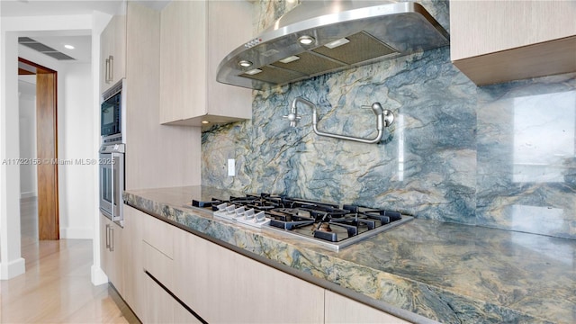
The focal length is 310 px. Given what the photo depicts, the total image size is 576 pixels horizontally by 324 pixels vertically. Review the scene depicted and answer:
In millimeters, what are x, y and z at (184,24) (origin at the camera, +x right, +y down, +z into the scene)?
(-658, -877, 1979)

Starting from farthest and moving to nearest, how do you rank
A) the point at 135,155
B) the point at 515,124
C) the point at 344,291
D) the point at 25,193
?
the point at 25,193
the point at 135,155
the point at 515,124
the point at 344,291

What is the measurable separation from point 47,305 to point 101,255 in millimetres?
468

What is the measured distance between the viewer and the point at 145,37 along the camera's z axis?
2.20 m

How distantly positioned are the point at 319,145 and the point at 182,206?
2.45 ft

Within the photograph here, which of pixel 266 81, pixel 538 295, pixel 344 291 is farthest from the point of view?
pixel 266 81

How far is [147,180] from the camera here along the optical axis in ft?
7.25

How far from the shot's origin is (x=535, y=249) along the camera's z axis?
2.67 feet

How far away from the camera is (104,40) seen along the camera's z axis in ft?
8.34

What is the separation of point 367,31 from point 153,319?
1.76m

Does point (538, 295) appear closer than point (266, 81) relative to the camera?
Yes

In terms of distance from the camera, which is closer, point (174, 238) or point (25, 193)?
point (174, 238)

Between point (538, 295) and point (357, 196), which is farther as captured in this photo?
point (357, 196)

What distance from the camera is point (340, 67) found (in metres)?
1.48

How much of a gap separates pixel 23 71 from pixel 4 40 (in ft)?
4.02

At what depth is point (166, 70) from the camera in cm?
219

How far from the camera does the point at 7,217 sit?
2.93m

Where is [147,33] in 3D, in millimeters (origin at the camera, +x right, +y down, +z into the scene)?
(-1003, -913, 2205)

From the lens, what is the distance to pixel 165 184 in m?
2.30

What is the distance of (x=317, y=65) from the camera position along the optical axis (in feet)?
4.81

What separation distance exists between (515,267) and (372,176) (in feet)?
2.47

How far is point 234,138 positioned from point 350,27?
1.33m

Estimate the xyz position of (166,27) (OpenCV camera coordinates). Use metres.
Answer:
(-0.85, -0.94, 2.17)
